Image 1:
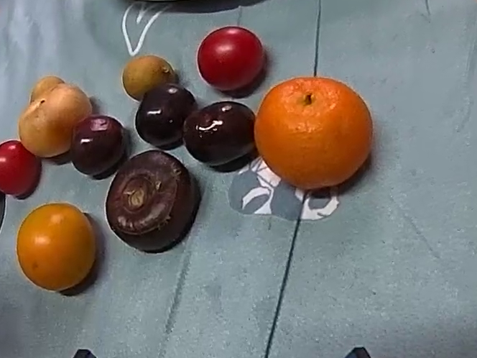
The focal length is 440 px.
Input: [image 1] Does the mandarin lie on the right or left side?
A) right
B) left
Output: A) right
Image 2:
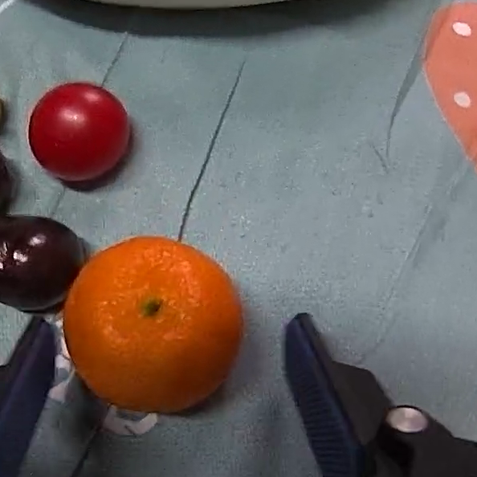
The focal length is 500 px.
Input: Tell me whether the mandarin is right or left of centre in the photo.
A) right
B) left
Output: B) left
